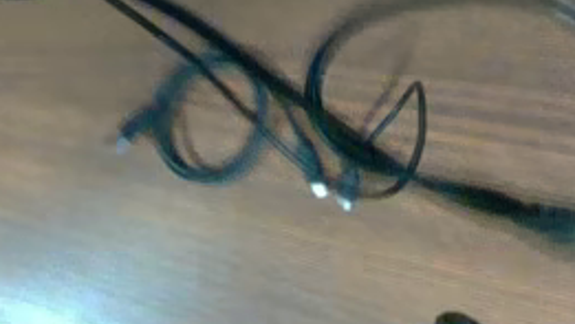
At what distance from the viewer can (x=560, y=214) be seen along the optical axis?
37.7 centimetres

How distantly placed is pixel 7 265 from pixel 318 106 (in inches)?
11.56

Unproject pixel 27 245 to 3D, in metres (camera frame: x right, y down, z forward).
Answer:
(-0.205, 0.067, 0.551)

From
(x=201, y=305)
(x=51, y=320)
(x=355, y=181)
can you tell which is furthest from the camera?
(x=51, y=320)

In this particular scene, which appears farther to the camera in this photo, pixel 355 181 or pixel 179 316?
pixel 179 316

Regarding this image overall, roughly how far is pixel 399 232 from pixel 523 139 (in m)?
0.08

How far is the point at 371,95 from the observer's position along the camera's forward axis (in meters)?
0.43

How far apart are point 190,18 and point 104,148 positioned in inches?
4.60

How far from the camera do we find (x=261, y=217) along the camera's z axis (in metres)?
0.46

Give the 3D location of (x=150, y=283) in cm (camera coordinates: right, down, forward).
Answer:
(-9.4, 8.2, 49.1)

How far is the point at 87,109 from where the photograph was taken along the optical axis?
1.752 feet

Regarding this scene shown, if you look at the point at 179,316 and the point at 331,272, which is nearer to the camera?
the point at 331,272

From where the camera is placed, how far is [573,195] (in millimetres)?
375

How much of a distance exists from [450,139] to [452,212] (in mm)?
39

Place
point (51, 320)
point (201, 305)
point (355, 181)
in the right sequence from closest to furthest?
1. point (355, 181)
2. point (201, 305)
3. point (51, 320)

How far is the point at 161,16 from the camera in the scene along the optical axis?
50.6cm

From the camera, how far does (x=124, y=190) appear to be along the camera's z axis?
51.0 cm

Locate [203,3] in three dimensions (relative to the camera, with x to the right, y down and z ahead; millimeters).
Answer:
(-59, -111, 491)

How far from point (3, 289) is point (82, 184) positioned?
117 millimetres

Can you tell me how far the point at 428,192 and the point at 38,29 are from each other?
1.140ft

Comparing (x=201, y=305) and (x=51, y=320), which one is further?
(x=51, y=320)

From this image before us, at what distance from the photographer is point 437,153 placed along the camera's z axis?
40.7cm

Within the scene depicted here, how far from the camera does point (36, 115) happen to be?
22.06 inches
